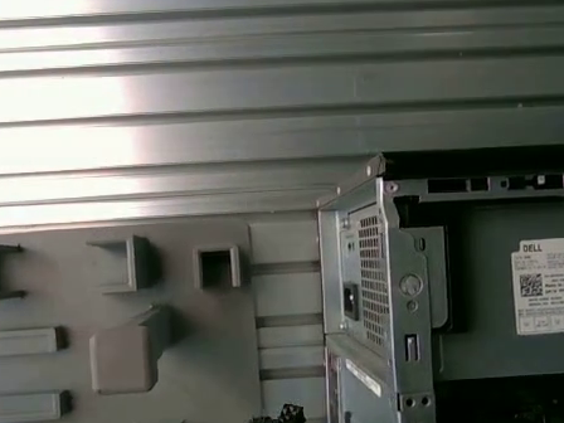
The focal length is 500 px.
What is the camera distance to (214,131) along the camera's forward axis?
38.3 cm

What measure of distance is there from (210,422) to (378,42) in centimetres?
31.7

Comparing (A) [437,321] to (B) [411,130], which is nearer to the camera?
(A) [437,321]

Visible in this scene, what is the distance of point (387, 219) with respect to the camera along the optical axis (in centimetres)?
21.6

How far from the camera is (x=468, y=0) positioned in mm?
413

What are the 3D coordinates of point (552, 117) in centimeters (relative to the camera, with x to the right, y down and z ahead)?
(21.0, -7.2, 41.0)

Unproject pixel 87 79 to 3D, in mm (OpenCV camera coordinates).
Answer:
(-149, -101, 378)

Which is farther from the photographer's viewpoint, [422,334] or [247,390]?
[247,390]

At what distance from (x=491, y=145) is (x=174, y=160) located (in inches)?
9.66

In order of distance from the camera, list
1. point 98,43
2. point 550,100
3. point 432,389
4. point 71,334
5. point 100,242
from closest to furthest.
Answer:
point 432,389, point 100,242, point 71,334, point 98,43, point 550,100

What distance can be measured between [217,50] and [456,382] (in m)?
0.29

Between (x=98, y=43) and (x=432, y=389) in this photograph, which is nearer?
(x=432, y=389)

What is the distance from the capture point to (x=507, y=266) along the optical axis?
232mm

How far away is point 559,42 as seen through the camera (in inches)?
16.40

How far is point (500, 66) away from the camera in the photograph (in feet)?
1.35

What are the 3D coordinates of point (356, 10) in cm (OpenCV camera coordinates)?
(5.7, -15.5, 40.3)

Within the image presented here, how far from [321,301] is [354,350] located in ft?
0.25

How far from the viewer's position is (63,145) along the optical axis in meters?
0.37

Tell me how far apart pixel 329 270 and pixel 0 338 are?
243 mm

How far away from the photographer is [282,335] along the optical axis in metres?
0.37

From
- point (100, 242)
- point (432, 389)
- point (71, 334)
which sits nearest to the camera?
point (432, 389)

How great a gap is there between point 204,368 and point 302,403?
7.9cm

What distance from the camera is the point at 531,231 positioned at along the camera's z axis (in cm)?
23.4
